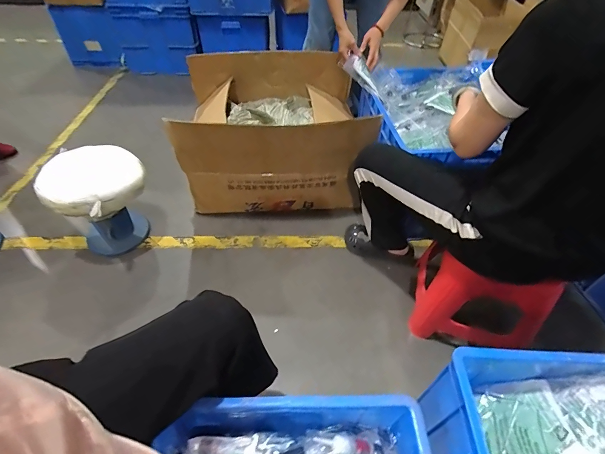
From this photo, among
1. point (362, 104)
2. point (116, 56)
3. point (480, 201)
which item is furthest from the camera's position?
point (116, 56)

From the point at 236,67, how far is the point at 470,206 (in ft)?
3.576

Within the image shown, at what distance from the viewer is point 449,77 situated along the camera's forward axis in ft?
4.266

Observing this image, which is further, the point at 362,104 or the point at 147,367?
the point at 362,104

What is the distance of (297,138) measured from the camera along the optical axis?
102.3 cm

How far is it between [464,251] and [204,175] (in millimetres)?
859

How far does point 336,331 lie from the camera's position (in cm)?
96.0

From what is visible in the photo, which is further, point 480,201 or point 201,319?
point 480,201

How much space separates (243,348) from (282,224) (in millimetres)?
805

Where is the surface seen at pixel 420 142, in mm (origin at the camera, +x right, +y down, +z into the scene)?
(393, -280, 1088)

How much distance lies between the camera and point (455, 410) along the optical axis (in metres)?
0.577

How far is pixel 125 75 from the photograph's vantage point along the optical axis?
229.0 cm

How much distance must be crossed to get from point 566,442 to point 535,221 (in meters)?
0.392

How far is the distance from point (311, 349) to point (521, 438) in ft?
1.661

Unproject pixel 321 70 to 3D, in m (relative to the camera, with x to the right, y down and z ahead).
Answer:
(0.082, -0.681, 1.426)

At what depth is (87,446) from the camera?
0.197 metres

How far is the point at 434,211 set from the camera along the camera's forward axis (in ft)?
2.511

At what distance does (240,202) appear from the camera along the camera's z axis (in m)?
1.241

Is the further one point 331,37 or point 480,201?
point 331,37

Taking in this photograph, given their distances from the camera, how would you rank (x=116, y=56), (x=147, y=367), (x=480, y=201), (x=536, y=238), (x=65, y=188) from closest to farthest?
1. (x=147, y=367)
2. (x=536, y=238)
3. (x=480, y=201)
4. (x=65, y=188)
5. (x=116, y=56)

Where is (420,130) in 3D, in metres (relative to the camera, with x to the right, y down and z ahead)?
(0.398, -0.326, 1.112)

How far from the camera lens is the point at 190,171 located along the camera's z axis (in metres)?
1.159

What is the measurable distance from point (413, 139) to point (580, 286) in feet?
2.336
